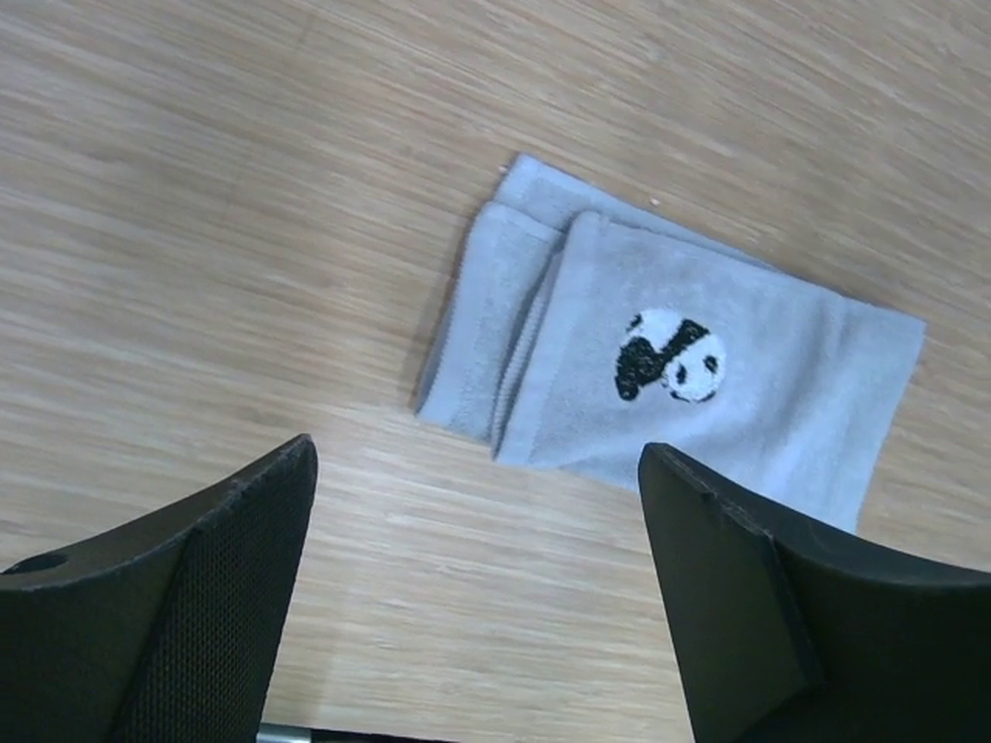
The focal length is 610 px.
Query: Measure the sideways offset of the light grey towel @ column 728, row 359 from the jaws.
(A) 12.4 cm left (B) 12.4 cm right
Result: (B) 12.4 cm right
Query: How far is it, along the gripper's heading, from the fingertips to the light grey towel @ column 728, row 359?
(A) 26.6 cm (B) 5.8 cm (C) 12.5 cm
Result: (C) 12.5 cm
